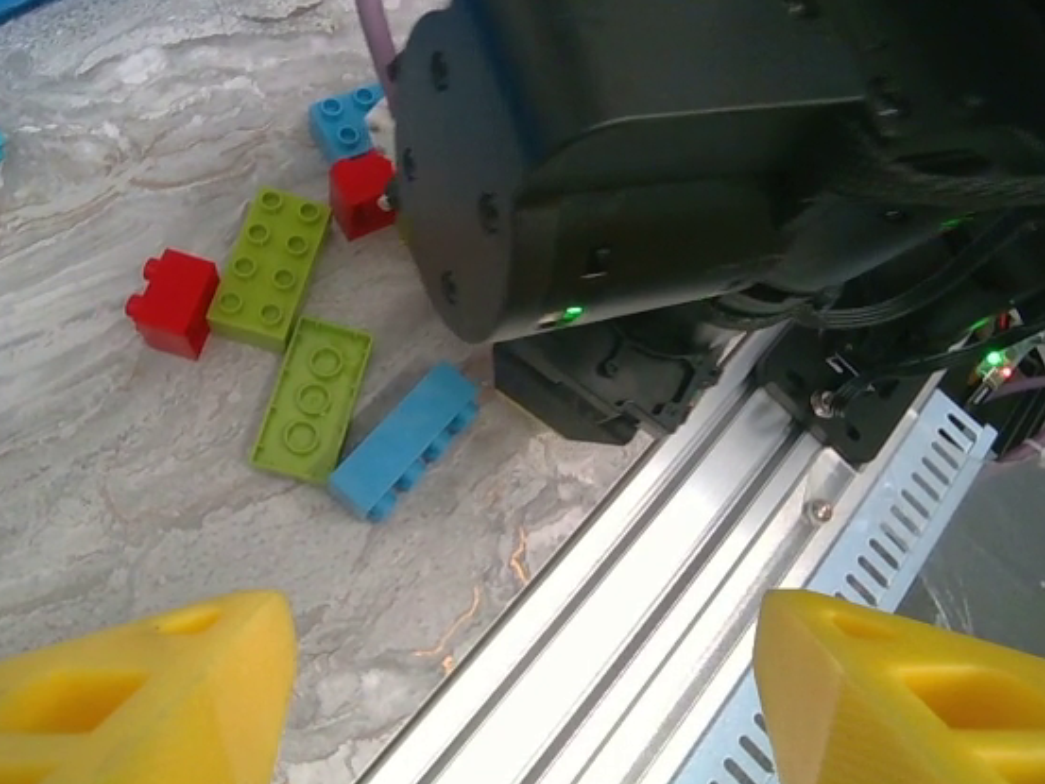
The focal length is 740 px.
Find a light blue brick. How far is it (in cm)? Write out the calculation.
Position in the image: (414, 435)
Opposite edges: (347, 506), (469, 382)
Span in pixels = sqrt((469 - 347)^2 + (506 - 382)^2) = 174 px
Actual span ≈ 6.5 cm
Depth = focal length * actual span / span in pixels = 740 * 6.5 / 174 = 27.6 cm
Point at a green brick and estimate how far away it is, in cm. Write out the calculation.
Position in the image: (267, 271)
Opposite edges: (243, 340), (293, 197)
Span in pixels = sqrt((293 - 243)^2 + (340 - 197)^2) = 151 px
Actual span ≈ 6.4 cm
Depth = focal length * actual span / span in pixels = 740 * 6.4 / 151 = 31.4 cm
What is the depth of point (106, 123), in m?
0.324
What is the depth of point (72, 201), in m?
0.309
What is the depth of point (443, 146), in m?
0.125
